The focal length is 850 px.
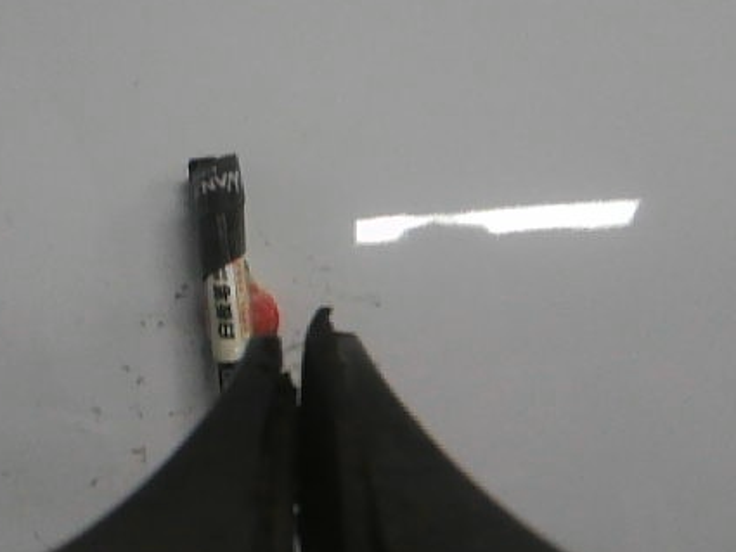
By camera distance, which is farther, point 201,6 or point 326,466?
point 201,6

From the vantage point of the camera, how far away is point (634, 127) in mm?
363

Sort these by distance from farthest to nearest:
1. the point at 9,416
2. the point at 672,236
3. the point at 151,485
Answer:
1. the point at 672,236
2. the point at 9,416
3. the point at 151,485

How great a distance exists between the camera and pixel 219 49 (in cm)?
34.7

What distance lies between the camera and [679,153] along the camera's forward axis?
0.365m

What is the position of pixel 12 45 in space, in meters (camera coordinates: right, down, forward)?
(-0.148, -0.096, 0.340)

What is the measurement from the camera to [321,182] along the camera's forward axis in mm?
351

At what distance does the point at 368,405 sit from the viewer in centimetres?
10.2

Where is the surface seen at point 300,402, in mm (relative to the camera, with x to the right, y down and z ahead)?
(-10, 19, 128)

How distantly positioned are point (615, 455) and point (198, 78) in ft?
0.757

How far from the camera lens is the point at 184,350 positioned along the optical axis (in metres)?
0.346

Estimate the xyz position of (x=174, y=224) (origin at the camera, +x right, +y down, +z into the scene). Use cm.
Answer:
(-8.0, -2.1, 34.5)

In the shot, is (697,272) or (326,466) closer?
(326,466)

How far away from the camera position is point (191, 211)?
1.136 ft

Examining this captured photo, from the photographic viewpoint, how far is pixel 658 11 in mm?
363

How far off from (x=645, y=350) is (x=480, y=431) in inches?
2.98

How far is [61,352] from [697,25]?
11.72 inches

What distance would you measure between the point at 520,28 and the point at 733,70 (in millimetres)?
91

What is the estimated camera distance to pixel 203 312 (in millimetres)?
346

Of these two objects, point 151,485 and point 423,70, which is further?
point 423,70

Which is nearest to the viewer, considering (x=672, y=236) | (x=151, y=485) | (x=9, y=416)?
(x=151, y=485)

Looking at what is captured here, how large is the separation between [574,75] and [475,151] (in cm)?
5.3

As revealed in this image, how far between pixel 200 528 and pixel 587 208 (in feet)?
1.023
